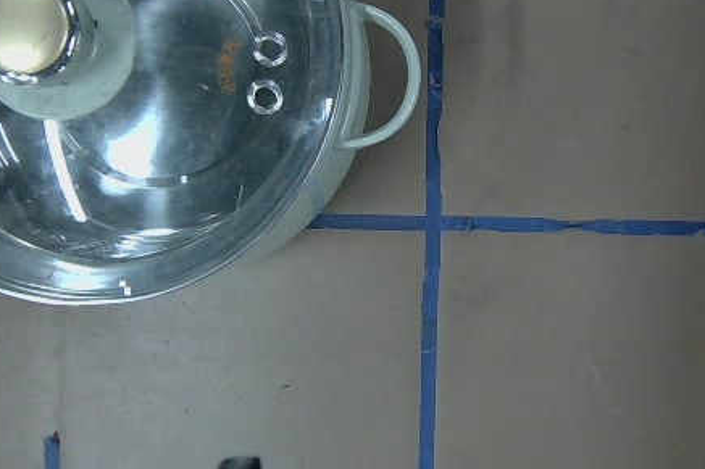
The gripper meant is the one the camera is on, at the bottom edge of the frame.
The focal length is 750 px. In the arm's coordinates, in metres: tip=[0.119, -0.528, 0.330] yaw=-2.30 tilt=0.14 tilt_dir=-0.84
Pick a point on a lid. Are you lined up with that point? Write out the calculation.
Lid: pixel (128, 49)
Where the gripper would land: (444, 303)
Error right in the image ≈ -0.136 m
Error up in the image ≈ 0.129 m
Image right, in the arm's axes = (cos(yaw), sin(yaw)) = (cos(-2.30), sin(-2.30)) = (-0.666, -0.746)
Image up, in the arm's axes = (-sin(yaw), cos(yaw)) = (0.746, -0.666)
Move = error right × image right + error up × image up = -0.136 × (-0.666, -0.746) + 0.129 × (0.746, -0.666) = (0.187, 0.016) m
Target = tip + move = (0.119, -0.528) + (0.187, 0.016) = (0.306, -0.512) m
Length of the move = √(0.187² + 0.016²) = 0.188 m
Lined up (within 0.02 m)? 0.188 ≥ 0.02, so no
